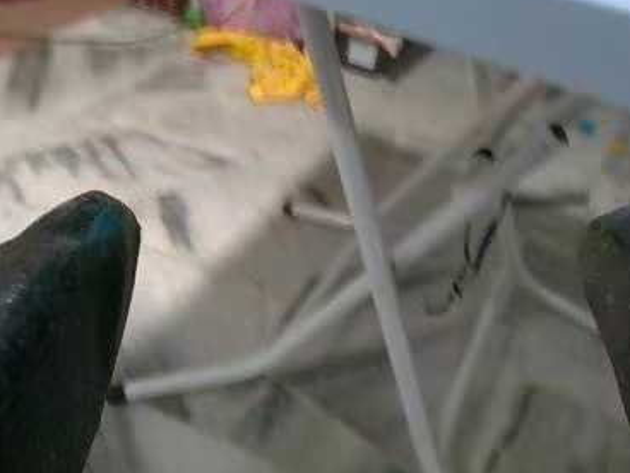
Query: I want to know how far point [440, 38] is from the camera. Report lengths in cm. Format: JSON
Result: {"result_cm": 31.5}
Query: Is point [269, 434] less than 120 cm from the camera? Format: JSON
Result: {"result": true}
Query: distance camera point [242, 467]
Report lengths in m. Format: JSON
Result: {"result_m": 0.908}
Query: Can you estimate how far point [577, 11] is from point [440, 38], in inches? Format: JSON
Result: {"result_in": 2.4}
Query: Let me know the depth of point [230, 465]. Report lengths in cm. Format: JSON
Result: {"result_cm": 90.5}
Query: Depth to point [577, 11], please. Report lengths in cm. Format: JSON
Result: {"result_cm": 28.3}
